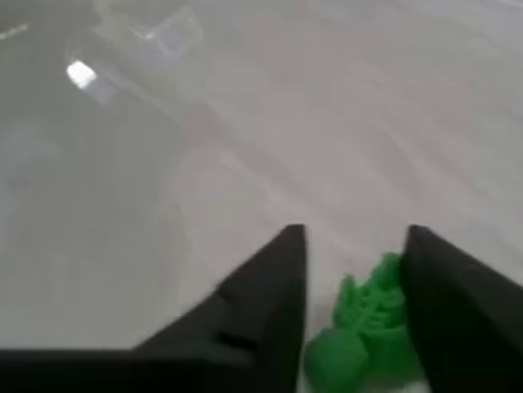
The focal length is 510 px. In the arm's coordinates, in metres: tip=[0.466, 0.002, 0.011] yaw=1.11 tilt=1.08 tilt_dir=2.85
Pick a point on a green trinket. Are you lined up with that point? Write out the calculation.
Green trinket: pixel (364, 332)
Spot straight below the gripper: (364, 266)
Gap right in the picture: about -0.001 m
Gap up in the picture: about -0.015 m
Picture right, in the arm's axes = (cos(yaw), sin(yaw)) = (cos(1.11), sin(1.11)) = (0.445, 0.896)
Picture up, in the arm's axes = (-sin(yaw), cos(yaw)) = (-0.896, 0.445)
Move = gap right * picture right + gap up * picture up = -0.001 * (0.445, 0.896) + (-0.015) * (-0.896, 0.445) = (0.013, -0.008) m
Target = tip + move = (0.466, 0.002) + (0.013, -0.008) = (0.479, -0.006) m
Distance to move = sqrt(0.013^2 + (-0.008)^2) = 0.015 m
Lined up (within 0.02 m)? 0.015 < 0.02, so yes
